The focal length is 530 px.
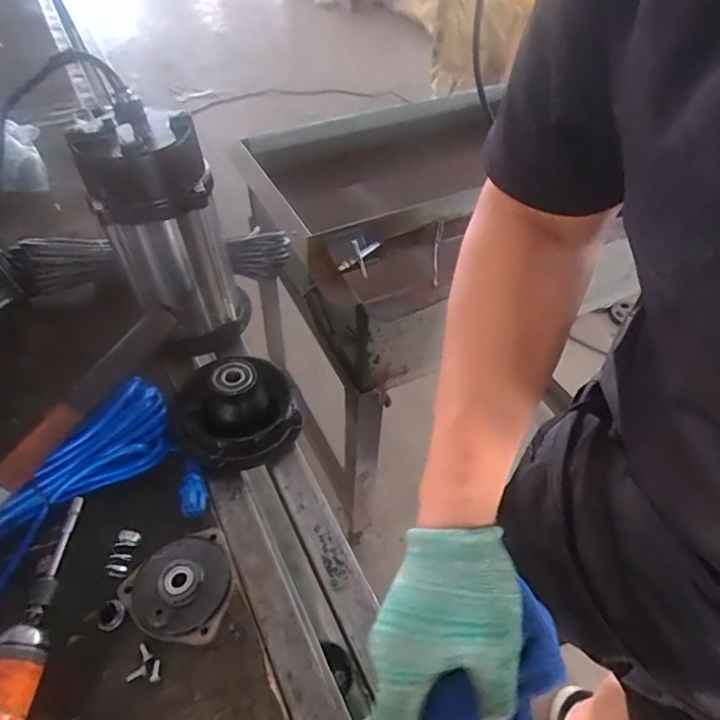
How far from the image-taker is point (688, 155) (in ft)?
0.597

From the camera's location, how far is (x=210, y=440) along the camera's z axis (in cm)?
54.6

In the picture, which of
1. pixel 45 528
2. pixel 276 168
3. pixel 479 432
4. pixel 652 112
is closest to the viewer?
pixel 652 112

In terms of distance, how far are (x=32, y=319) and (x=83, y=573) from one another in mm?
358

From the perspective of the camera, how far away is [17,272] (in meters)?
0.675

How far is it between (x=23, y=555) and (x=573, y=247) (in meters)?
0.543

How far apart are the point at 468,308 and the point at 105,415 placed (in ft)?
1.280

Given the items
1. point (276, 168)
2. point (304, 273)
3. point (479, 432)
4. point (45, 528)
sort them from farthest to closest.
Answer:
point (276, 168)
point (304, 273)
point (45, 528)
point (479, 432)

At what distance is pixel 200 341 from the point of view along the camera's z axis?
2.164ft

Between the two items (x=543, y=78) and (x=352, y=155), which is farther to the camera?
(x=352, y=155)

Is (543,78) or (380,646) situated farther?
(380,646)

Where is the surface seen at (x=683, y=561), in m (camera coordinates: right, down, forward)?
(0.199, 0.124, 0.327)

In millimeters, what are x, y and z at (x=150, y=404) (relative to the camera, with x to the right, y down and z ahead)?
(-224, 47, 568)

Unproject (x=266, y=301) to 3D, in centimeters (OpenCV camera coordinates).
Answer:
(-19.7, -12.3, 112.3)

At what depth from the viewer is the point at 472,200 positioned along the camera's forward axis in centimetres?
86.0

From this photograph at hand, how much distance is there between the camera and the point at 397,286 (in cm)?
76.4

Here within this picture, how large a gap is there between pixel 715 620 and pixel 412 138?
1.149m

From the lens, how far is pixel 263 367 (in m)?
0.582

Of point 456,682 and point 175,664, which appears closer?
point 456,682

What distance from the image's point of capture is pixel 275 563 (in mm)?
492

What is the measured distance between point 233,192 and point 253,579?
984 mm

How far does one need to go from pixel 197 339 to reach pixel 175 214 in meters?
0.175

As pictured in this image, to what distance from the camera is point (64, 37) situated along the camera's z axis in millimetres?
1577
